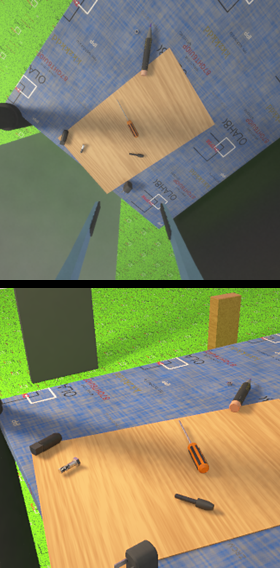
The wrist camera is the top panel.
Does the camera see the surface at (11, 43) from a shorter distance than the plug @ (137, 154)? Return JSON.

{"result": false}

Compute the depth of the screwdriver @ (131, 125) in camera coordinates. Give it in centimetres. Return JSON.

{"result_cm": 43.0}

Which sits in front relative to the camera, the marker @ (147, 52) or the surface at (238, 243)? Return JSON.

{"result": "marker @ (147, 52)"}

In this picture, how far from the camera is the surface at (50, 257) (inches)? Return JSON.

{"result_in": 16.7}

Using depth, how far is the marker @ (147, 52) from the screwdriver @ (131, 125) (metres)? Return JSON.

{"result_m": 0.207}

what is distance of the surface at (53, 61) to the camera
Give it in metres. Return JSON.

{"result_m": 0.376}

